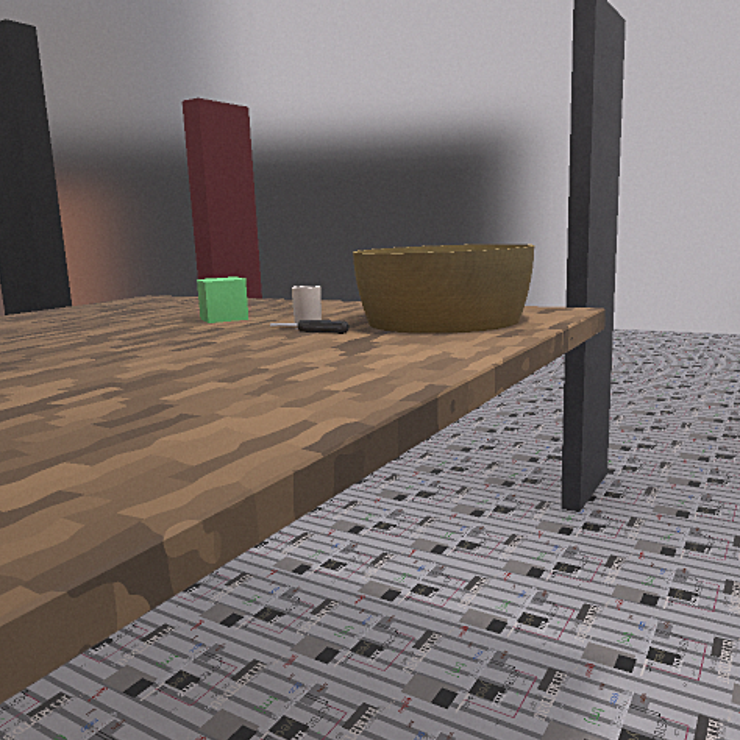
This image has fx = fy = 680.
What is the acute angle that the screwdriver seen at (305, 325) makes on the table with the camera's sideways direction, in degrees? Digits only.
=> 26
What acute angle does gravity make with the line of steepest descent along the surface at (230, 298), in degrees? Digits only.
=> 0
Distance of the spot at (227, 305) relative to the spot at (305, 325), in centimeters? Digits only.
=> 18.0
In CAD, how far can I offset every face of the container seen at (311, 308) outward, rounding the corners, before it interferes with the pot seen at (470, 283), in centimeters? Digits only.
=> 4.5
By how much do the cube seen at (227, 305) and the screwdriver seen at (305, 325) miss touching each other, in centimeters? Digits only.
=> 12.4
